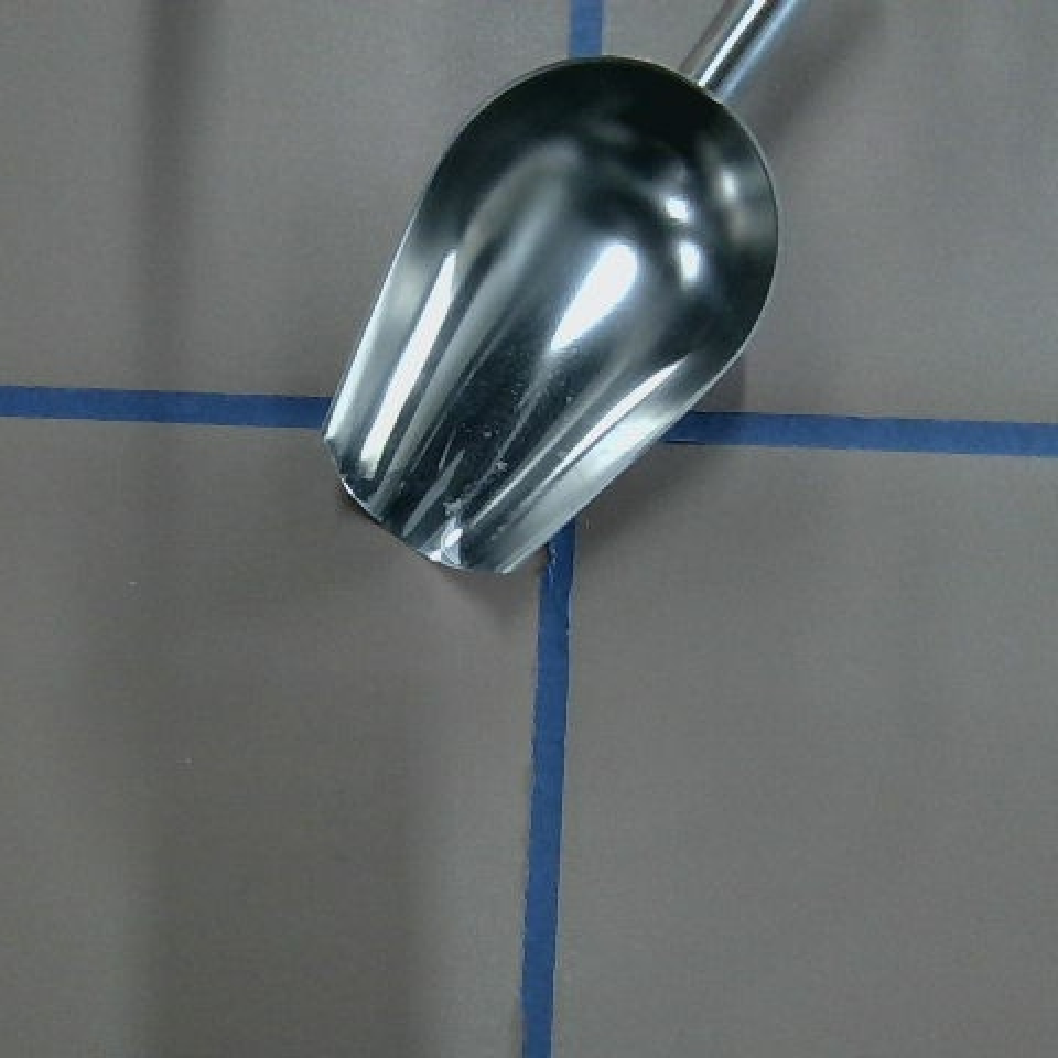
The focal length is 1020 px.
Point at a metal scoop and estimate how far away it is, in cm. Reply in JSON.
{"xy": [556, 303], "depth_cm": 29.0}
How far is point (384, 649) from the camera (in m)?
0.32
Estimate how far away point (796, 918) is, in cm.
30.9
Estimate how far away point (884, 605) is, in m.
0.31
